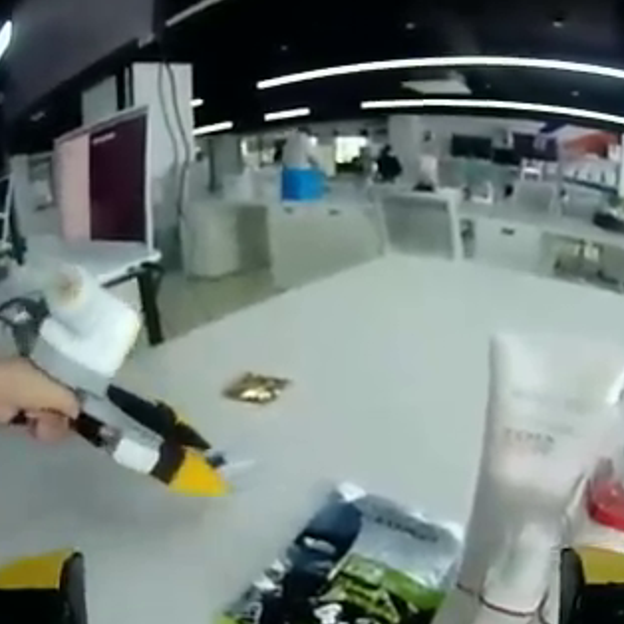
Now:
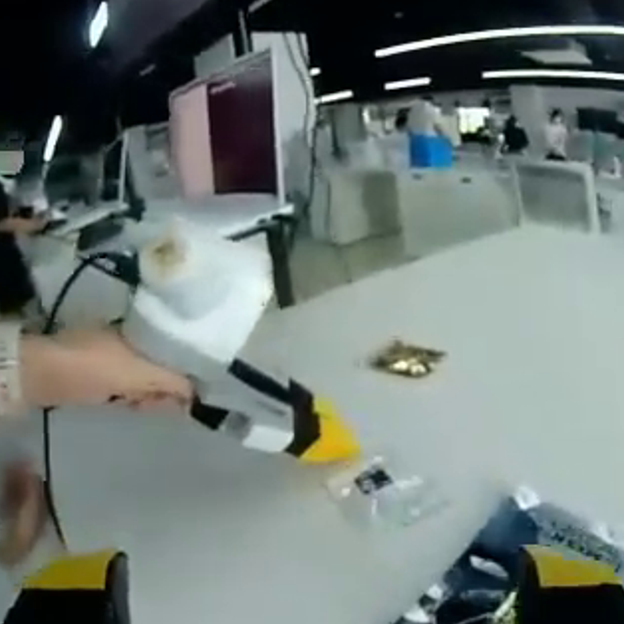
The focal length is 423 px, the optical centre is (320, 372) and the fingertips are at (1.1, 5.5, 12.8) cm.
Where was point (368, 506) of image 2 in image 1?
[222, 506]
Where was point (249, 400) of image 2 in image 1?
[121, 419]
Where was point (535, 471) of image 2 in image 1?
[361, 473]
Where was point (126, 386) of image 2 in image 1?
[31, 401]
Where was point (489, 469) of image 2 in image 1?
[322, 471]
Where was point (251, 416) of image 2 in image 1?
[122, 430]
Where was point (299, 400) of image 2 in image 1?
[164, 421]
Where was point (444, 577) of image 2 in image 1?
[284, 554]
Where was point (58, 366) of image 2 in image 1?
out of view
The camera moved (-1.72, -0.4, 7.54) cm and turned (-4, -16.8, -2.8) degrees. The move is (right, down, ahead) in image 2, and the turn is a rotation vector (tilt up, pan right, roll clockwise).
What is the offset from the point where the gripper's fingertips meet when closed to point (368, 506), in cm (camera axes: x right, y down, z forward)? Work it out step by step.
Same point in image 1: (222, 506)
Lens distortion: too large to triangulate
Depth by eye ≈ 26.8 cm
Right of the camera ≈ 3.2 cm
Down from the camera ≈ 8.9 cm
Offset = (right, down, depth) - fingertips = (3.2, 8.9, 26.8) - (1.1, 5.5, 12.8) = (2.1, 3.4, 14.0) cm
Would closing now pinch that exact spot? no
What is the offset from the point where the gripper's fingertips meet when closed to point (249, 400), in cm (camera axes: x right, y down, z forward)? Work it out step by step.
Same point in image 1: (121, 419)
Lens distortion: too large to triangulate
Depth by eye ≈ 25.6 cm
Right of the camera = (x - centre x) × depth / focal length = (249 - 320) × 25.6 / 423 = -4.3 cm
Down from the camera = (y - centre y) × depth / focal length = (400 - 372) × 25.6 / 423 = 1.7 cm
Offset = (right, down, depth) - fingertips = (-4.3, 1.7, 25.6) - (1.1, 5.5, 12.8) = (-5.4, -3.8, 12.8) cm
Would closing now pinch that exact spot? no
